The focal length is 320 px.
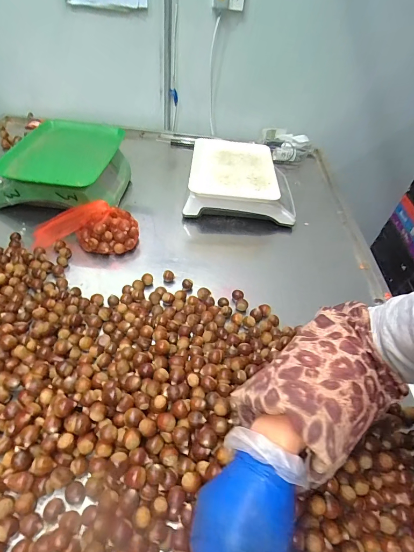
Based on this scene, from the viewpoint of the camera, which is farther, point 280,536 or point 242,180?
point 242,180

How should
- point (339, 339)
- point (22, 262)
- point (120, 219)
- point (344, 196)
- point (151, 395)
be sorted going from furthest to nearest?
point (344, 196) → point (120, 219) → point (22, 262) → point (151, 395) → point (339, 339)

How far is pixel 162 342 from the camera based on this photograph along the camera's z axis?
1.652 ft

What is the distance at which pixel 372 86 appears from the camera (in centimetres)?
89.3

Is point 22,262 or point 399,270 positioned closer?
point 22,262

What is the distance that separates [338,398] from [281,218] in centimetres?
54.3

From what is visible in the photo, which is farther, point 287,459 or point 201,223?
point 201,223

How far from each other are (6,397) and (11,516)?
0.147m

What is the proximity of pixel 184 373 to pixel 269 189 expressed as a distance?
0.485m

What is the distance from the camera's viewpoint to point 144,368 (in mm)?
469

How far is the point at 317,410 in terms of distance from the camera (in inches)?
11.33

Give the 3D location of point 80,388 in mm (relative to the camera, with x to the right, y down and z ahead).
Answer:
(-175, 155, 442)

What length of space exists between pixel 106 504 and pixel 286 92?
92.5cm

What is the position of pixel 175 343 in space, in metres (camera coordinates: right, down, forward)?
(-0.052, 0.111, 0.528)

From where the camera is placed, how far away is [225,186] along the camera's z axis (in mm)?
738

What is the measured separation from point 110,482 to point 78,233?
47.2cm

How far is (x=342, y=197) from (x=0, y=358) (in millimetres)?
1079

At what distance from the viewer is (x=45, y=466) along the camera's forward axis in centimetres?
38.0

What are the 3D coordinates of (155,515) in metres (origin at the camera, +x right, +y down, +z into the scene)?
(-0.058, 0.268, 0.359)

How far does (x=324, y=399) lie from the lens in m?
0.296

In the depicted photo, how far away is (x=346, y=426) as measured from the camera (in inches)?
11.57

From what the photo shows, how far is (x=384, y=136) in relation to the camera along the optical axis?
1122mm

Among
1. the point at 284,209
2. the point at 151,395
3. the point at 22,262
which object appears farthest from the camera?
the point at 284,209
